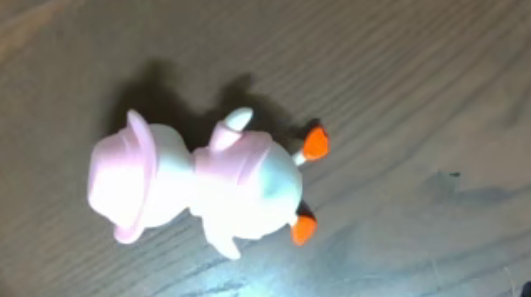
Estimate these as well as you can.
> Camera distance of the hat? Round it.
26 cm
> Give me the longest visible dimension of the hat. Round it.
5 cm
